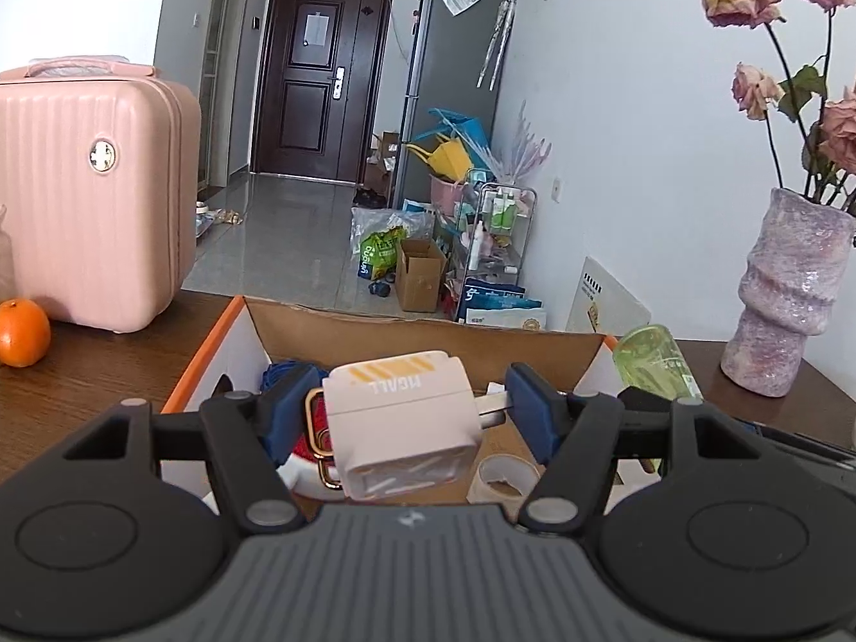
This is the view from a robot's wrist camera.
If a pan meant to centre the pink case at x=63, y=199 went the right way but far too far, which edge of the view would the pink case at x=63, y=199 drift toward, left or right?
Answer: right
To focus on the tape roll instead of the pale pink charger plug, should a photographer set the lens nearer or farther?
Answer: farther
If a function returns true when its first argument is farther from the camera, does `check(the tape roll, the pale pink charger plug)` return true?
Answer: yes
